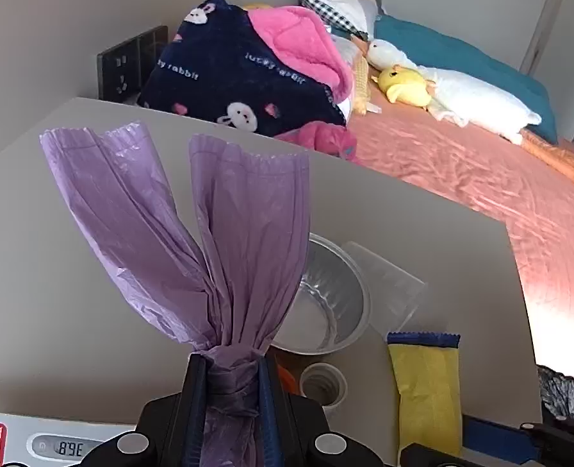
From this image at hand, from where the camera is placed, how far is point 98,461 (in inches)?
2.38

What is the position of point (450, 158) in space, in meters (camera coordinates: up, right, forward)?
(0.234, 0.497, 1.117)

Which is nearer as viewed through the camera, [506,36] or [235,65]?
[235,65]

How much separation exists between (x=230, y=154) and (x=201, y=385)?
94 millimetres

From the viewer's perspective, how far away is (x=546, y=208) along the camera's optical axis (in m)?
1.09

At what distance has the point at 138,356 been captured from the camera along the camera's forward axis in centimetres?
19.1

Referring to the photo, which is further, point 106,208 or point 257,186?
point 257,186

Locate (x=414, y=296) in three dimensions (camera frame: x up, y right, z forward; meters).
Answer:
(-0.042, 0.092, 0.271)

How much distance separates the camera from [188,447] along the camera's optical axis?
72 mm

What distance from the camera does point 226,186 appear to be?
0.15 metres

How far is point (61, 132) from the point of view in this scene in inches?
4.61

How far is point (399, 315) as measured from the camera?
255mm

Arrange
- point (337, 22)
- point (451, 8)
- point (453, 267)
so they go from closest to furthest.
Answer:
1. point (453, 267)
2. point (337, 22)
3. point (451, 8)

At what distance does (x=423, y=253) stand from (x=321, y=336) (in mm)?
129

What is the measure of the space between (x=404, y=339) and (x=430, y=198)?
19.1 centimetres

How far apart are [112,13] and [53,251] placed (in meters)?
0.33

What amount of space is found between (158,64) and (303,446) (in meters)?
0.53

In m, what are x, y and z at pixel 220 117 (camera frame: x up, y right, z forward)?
(0.147, -0.081, 0.480)

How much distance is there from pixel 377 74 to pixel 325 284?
1446mm

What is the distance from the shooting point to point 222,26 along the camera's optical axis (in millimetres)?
467

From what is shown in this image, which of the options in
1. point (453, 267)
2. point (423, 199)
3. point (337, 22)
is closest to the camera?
point (453, 267)

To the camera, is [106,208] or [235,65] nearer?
[106,208]

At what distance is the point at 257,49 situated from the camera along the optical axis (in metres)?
0.48
